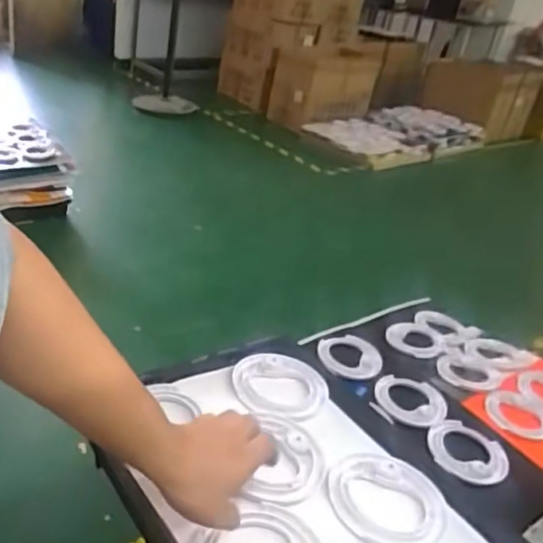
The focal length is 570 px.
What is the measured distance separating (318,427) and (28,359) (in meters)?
0.48

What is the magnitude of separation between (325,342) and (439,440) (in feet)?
1.01

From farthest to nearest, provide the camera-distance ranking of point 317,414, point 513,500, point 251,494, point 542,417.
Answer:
point 542,417
point 513,500
point 317,414
point 251,494

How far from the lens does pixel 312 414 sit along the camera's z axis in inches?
31.81

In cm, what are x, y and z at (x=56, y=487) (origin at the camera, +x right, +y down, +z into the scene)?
(-52.2, 52.3, 133.1)

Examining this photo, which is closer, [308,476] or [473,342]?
[308,476]

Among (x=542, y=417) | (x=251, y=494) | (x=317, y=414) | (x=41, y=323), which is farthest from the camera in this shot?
(x=542, y=417)

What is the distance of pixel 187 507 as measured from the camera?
18.91 inches

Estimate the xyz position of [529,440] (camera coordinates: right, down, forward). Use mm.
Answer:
(516, 345, 1262)

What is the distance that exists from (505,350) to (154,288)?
47.28 inches

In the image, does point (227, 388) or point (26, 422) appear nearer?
point (227, 388)

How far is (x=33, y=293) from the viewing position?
386mm

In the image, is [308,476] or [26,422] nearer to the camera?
[308,476]

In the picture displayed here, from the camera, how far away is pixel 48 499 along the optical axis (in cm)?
132.4

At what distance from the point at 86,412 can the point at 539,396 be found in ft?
3.94

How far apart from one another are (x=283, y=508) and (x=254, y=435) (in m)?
0.14

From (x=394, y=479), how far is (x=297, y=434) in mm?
125

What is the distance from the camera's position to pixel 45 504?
1320mm

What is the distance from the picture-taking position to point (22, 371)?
40.4cm

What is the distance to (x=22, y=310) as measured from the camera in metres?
0.38

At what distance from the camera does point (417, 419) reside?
1.16m

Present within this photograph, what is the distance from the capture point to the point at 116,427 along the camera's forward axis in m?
0.43

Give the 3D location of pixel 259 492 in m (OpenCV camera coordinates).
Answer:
(-0.016, 0.250, 0.657)
